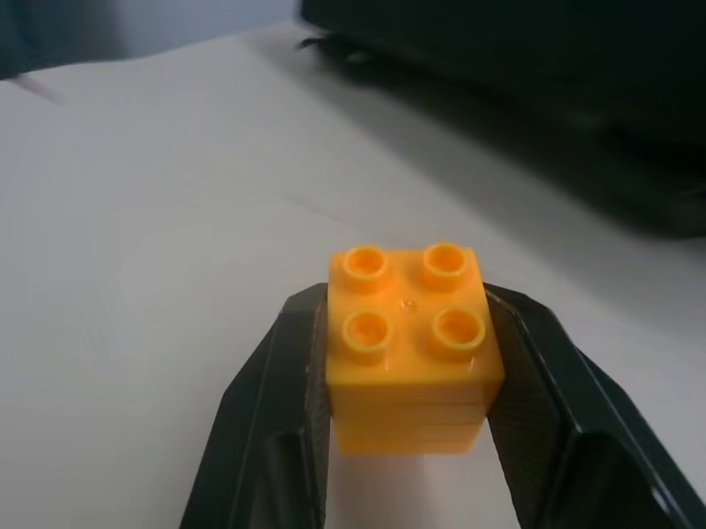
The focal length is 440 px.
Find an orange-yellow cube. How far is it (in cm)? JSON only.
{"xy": [415, 375], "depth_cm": 7.5}
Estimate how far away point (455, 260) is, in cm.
8.9
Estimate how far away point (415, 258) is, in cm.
9.2
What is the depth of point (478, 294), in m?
0.084
